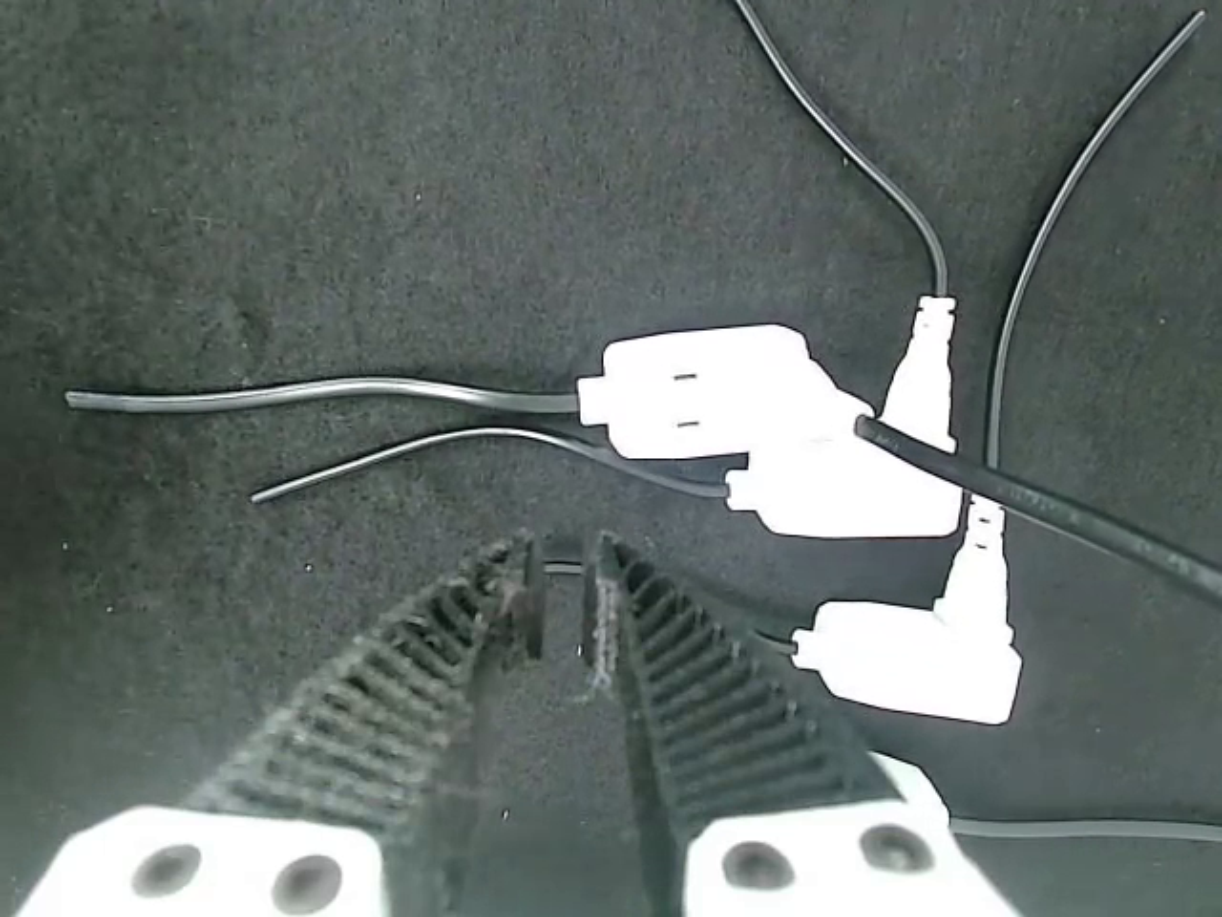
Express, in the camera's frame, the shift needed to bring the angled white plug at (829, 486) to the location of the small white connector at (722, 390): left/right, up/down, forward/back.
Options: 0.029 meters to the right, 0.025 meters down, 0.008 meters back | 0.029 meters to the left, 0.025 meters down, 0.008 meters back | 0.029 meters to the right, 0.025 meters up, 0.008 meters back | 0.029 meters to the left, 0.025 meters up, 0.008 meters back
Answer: 0.029 meters to the left, 0.025 meters up, 0.008 meters back
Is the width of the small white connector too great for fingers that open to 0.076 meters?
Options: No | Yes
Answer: No
